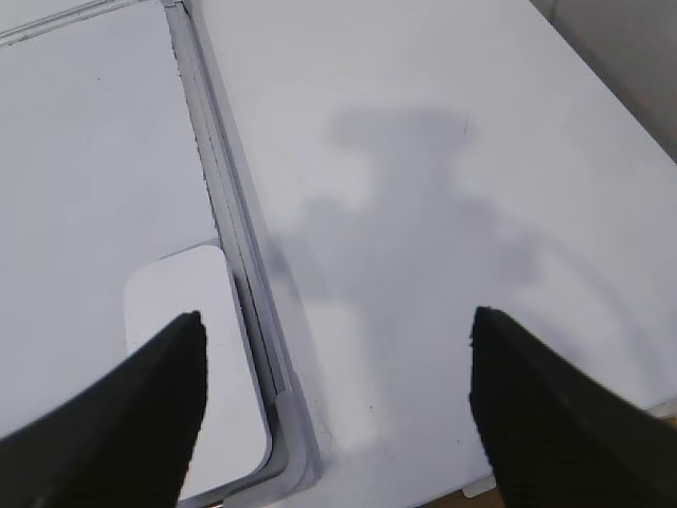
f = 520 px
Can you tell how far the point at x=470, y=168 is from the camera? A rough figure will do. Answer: The point at x=470, y=168 lies at roughly 36 cm from the camera.
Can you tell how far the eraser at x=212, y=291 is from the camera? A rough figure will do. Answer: The eraser at x=212, y=291 lies at roughly 32 cm from the camera.
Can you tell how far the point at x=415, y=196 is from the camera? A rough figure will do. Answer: The point at x=415, y=196 lies at roughly 35 cm from the camera.
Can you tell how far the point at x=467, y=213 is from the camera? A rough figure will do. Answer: The point at x=467, y=213 lies at roughly 34 cm from the camera.
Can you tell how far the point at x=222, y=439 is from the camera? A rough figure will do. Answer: The point at x=222, y=439 lies at roughly 26 cm from the camera.
